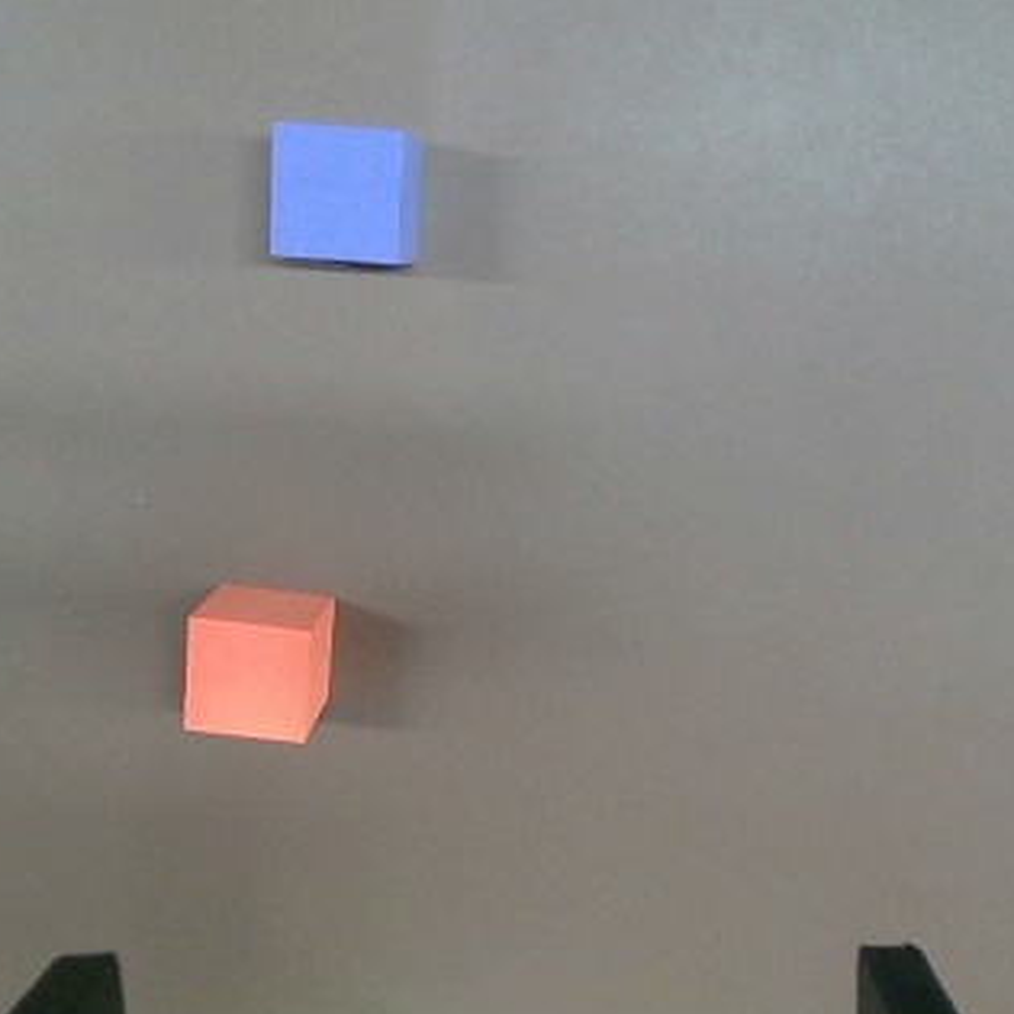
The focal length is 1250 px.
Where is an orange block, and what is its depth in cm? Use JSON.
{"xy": [259, 664], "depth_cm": 62.5}
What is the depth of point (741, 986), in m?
0.723
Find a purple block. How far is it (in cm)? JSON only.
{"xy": [339, 188], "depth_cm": 57.0}
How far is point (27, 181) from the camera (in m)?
0.633
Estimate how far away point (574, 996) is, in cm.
72.9
